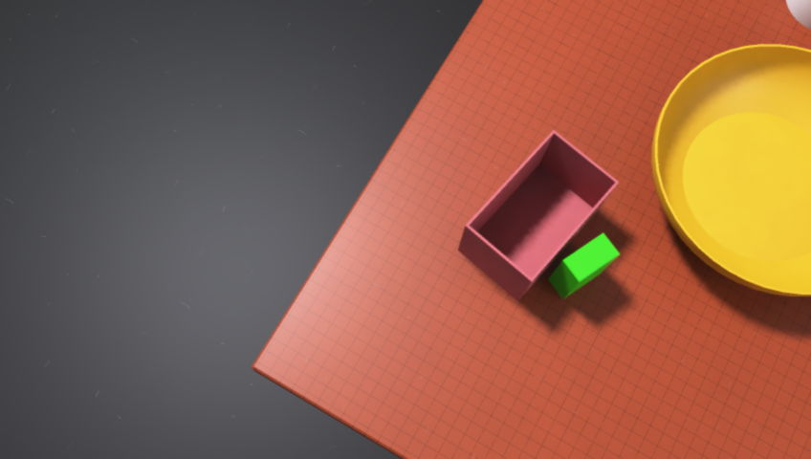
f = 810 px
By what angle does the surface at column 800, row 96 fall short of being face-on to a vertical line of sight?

37°.

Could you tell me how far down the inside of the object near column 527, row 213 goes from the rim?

6.8cm.

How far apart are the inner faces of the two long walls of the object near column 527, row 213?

6.4cm.

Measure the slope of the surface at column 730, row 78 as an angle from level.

46°.

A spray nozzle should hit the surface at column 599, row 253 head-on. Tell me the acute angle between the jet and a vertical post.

0°.

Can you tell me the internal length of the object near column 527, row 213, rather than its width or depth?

10.8cm.

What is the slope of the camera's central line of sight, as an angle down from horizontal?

72°.

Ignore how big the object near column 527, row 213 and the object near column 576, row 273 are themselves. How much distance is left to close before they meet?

0.7cm.

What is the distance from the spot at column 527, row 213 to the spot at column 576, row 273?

9.6cm.

